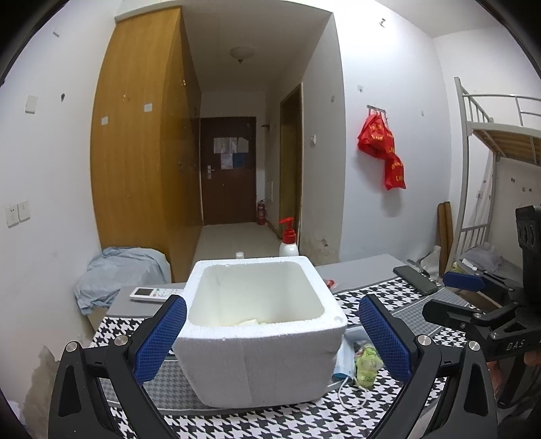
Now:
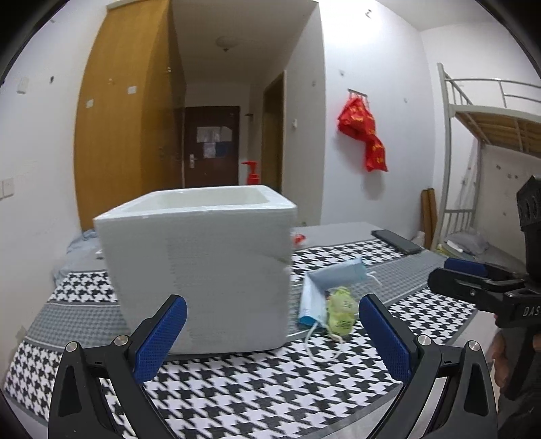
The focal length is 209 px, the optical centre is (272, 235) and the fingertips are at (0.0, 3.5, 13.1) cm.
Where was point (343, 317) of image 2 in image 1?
[369, 374]
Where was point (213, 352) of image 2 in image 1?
[266, 405]
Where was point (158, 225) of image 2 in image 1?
[234, 344]
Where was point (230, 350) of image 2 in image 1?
[280, 403]
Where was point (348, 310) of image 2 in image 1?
[373, 369]
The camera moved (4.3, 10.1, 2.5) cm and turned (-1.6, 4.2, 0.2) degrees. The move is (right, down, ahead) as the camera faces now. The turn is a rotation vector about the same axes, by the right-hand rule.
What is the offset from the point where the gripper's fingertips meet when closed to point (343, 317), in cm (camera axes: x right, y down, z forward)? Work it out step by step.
Match in image 1: (369, 374)
Lens distortion: too large to triangulate
Depth by eye ≈ 22.4 cm
Right of the camera ≈ 8.5 cm
Down from the camera ≈ 9.8 cm
From the fingertips = (right, down, depth) - fingertips = (8.5, 9.8, 22.4) - (0.0, 3.5, 13.1) = (8.5, 6.3, 9.3) cm
Would closing now pinch that exact spot? no
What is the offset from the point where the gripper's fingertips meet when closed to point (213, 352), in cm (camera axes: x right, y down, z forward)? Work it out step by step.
Match in image 1: (266, 405)
Lens distortion: too large to triangulate
Depth by eye ≈ 19.6 cm
Right of the camera ≈ -6.4 cm
Down from the camera ≈ 12.8 cm
From the fingertips = (right, down, depth) - fingertips = (-6.4, 12.8, 19.6) - (0.0, 3.5, 13.1) = (-6.4, 9.3, 6.5) cm
Would closing now pinch that exact spot? no
